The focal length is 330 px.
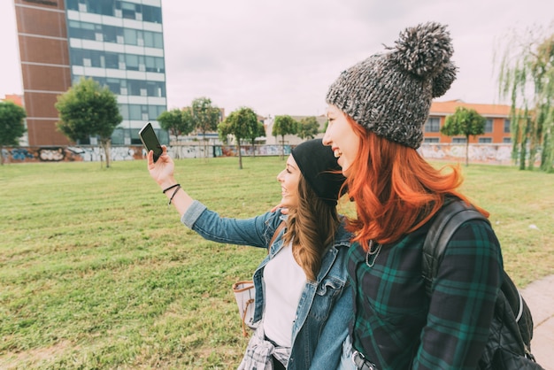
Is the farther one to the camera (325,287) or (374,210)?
(325,287)

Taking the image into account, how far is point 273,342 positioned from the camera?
1.47m

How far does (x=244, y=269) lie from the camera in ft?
14.0

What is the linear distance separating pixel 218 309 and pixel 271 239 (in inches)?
76.7

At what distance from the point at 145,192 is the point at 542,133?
57.9ft

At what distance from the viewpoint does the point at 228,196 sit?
9.81 metres

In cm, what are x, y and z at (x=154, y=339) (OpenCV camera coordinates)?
(-104, 131, 276)

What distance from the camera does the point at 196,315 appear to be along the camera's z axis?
3.15m

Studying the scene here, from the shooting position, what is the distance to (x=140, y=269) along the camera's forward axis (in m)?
4.30

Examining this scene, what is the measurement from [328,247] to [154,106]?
41.8 m

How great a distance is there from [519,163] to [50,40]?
46980 millimetres

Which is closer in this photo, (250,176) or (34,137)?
(250,176)

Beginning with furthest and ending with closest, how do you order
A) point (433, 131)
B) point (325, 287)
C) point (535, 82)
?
point (433, 131) > point (535, 82) > point (325, 287)

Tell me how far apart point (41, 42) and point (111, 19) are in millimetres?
8331

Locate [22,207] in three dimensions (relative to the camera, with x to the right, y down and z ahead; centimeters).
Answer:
(-652, 58, 834)

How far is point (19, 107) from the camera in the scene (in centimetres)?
2967

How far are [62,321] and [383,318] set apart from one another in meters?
3.29

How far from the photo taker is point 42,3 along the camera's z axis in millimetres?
36656

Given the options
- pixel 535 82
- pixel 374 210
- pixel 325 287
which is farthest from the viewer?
pixel 535 82

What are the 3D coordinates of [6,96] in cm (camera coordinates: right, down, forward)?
(-4431, -1458, 5341)

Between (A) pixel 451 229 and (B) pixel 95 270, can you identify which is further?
(B) pixel 95 270

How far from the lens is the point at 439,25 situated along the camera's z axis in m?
0.96

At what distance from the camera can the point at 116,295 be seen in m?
3.58
